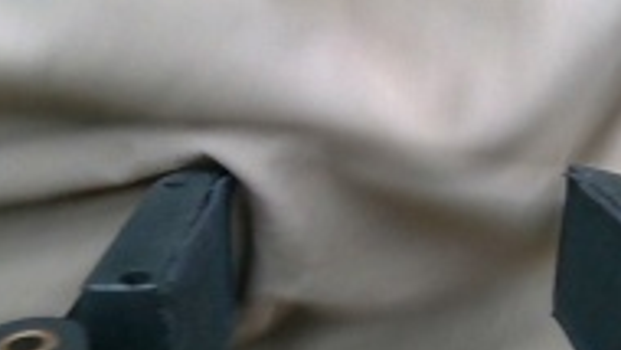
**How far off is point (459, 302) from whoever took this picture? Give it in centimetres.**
14.9

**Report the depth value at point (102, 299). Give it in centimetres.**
7.3

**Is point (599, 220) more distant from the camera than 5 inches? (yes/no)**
No.

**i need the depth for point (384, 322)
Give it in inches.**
5.9

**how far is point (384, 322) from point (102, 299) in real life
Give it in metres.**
0.086

